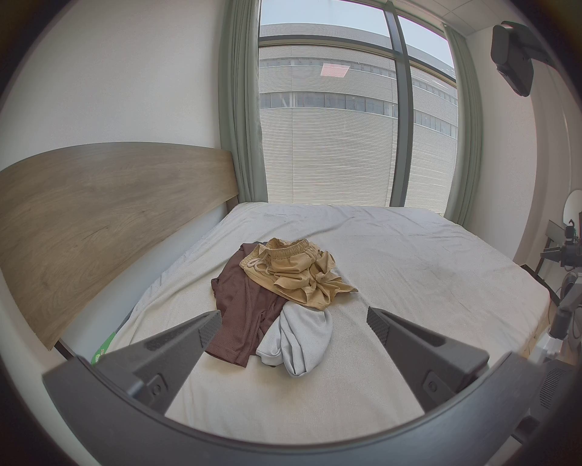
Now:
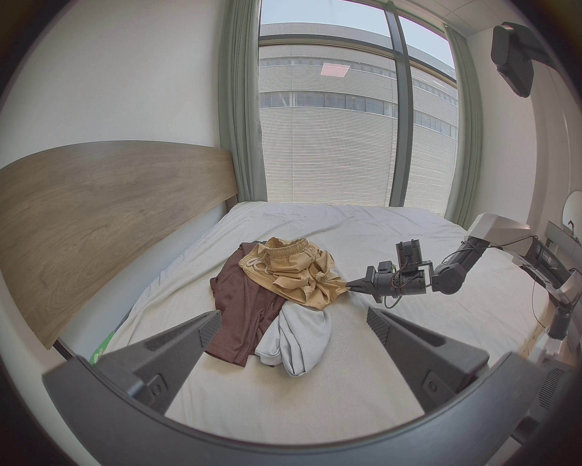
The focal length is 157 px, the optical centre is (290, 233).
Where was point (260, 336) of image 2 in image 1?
[261, 337]
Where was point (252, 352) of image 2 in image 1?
[253, 352]
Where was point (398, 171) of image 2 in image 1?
[398, 171]
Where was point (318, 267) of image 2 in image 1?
[319, 267]
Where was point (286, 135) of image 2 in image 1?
[286, 136]
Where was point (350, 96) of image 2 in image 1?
[350, 96]
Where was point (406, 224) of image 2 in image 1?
[407, 224]
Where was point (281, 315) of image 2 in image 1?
[282, 315]
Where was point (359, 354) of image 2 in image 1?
[359, 354]
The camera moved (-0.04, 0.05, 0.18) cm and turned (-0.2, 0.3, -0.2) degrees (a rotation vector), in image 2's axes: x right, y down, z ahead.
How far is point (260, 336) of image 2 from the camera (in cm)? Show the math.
Same point in image 1: (261, 337)
Lens distortion: too large to triangulate
Depth by eye: about 29.3 cm
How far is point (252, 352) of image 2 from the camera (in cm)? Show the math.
Same point in image 1: (253, 352)
Lens distortion: too large to triangulate
Depth by eye: about 26.4 cm
